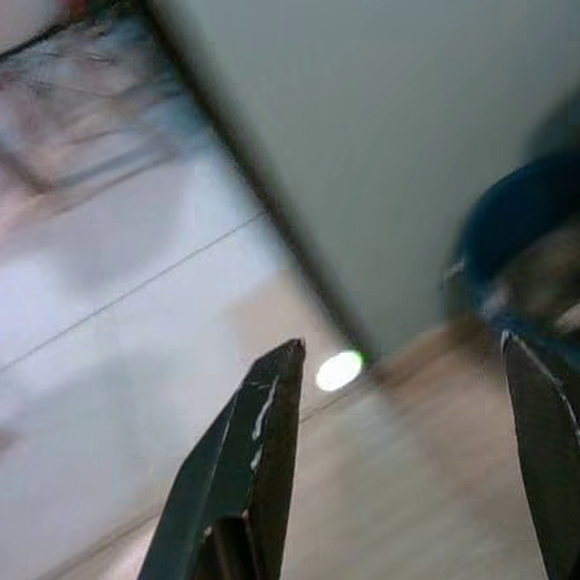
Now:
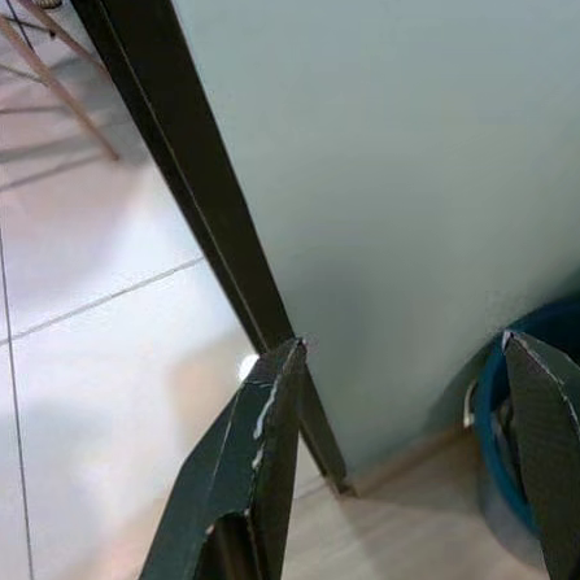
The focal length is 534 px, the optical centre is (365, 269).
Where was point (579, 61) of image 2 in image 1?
out of view
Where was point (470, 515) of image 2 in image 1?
[496, 388]
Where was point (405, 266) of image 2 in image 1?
[336, 116]
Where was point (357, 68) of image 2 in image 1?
out of view
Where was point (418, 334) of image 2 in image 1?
[383, 194]
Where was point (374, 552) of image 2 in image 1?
[411, 428]
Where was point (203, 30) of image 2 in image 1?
out of view
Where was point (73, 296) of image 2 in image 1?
[149, 268]
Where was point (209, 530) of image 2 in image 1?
on the gripper
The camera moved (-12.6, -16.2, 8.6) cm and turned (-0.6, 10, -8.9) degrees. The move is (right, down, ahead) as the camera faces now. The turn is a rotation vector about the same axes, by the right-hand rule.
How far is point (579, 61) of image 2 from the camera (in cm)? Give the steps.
Same point in image 1: out of view, so can't triangulate
Depth by eye ≈ 34.0 cm
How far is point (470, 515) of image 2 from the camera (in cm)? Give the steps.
Same point in image 1: (496, 388)
Lens distortion: small
Corrected for the turn = (496, 388) rotated by (0.6, -10, 8.9) degrees = (382, 391)
Parallax in y = 391 - 515 = -124 px
Pixels from centre = 391 - 269 = 122 px
Depth = (focal length · move down - pixels from centre · move ahead) / parallax = (534 · (-16.2) - 122 · 8.6) / (-124) = (-8650.8 - 1049.2) / (-124) = -9700 / (-124) = 78.2 cm
